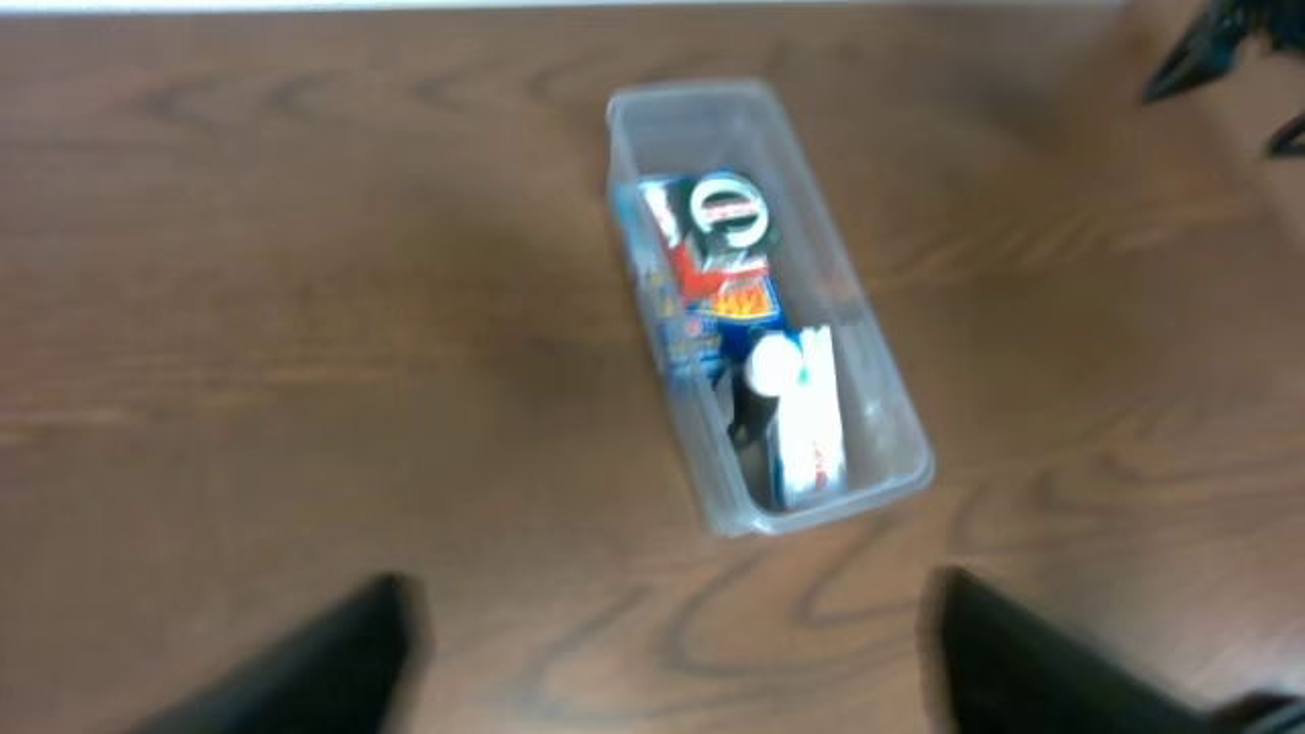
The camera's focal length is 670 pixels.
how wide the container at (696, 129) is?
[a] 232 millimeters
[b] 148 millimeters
b
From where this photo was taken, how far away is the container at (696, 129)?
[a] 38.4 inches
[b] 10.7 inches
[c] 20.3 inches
c
